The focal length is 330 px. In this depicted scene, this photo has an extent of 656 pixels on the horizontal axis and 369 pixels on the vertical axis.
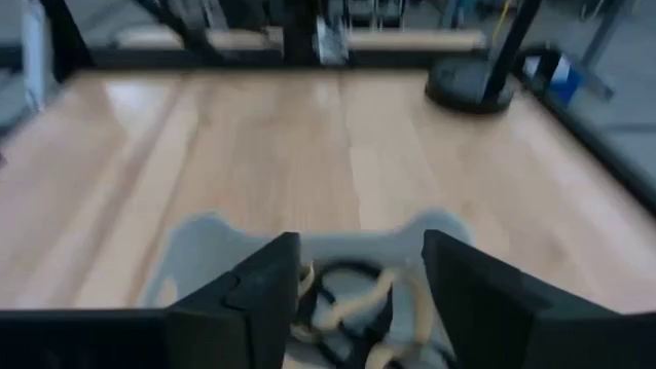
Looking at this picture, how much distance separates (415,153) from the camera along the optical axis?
399 mm

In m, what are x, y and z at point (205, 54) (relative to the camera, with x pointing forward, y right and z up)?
(0.527, -0.195, 0.206)

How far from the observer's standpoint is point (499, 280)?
0.221 ft

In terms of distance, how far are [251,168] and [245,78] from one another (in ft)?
0.70

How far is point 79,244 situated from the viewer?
291 mm

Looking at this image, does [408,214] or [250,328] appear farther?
[408,214]

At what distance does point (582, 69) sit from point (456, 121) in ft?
8.59

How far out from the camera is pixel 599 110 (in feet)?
6.90

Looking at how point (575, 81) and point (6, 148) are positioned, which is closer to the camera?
point (6, 148)

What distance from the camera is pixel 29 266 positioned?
0.27m

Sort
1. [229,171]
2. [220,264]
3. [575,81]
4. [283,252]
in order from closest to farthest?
[283,252] → [220,264] → [229,171] → [575,81]

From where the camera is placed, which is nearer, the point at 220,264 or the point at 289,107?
the point at 220,264

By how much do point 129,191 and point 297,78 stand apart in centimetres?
30.0

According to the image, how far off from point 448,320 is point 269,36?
0.60m

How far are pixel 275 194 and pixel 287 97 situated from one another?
0.645ft

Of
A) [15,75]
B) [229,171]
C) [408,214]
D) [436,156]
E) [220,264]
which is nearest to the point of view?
[220,264]

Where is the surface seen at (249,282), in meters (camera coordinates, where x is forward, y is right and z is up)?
(0.070, -0.017, -0.021)

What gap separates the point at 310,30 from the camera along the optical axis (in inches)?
20.27

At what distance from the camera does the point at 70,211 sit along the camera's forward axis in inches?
12.48

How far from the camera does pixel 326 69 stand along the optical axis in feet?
1.79

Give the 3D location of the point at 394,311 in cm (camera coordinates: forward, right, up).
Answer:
(24.8, 5.0, -9.5)

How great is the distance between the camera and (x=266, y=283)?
0.230 ft

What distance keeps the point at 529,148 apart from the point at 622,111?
2386 mm
